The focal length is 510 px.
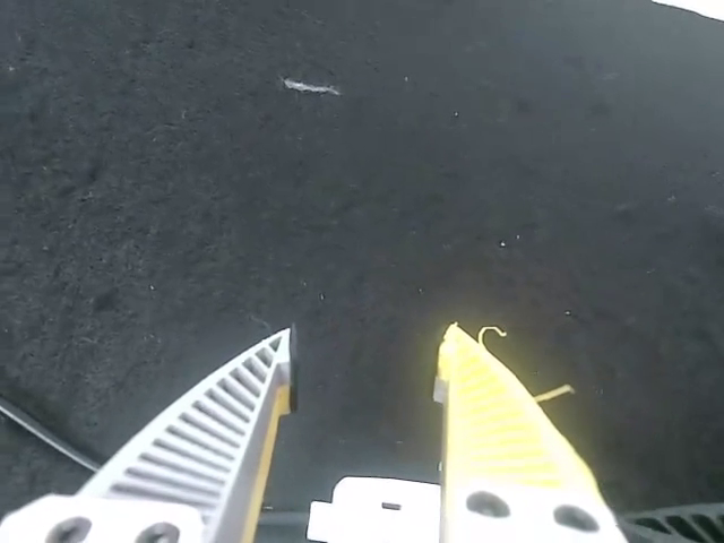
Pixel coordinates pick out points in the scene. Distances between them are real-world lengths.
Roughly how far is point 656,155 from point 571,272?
0.392 feet

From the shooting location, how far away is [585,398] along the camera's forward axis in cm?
22.3

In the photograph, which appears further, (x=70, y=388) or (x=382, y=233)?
(x=382, y=233)

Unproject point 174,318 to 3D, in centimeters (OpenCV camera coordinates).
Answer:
(-6.9, 2.2, 20.6)

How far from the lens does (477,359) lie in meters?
0.103

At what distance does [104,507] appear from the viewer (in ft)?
0.232

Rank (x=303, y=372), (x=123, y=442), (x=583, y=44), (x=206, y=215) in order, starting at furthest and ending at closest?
(x=583, y=44), (x=206, y=215), (x=303, y=372), (x=123, y=442)

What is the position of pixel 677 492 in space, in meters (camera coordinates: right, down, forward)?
(0.134, 0.093, 0.209)

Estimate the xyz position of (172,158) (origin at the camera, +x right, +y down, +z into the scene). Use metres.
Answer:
(-0.083, -0.049, 0.244)

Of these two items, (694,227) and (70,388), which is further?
(694,227)

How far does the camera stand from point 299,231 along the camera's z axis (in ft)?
0.781

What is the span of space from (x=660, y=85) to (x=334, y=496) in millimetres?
347

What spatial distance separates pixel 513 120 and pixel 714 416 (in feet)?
0.601

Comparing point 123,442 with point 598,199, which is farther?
point 598,199

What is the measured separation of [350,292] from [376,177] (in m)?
0.069

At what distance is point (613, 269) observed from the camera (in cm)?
26.3

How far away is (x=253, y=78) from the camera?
281mm

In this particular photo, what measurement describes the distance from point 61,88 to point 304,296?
160 mm

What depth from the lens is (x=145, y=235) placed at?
0.221 m

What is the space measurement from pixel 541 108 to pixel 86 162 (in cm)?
25.5

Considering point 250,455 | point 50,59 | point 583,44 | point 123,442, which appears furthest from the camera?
point 583,44

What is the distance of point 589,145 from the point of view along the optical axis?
0.308 m

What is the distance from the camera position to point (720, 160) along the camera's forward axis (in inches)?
12.81
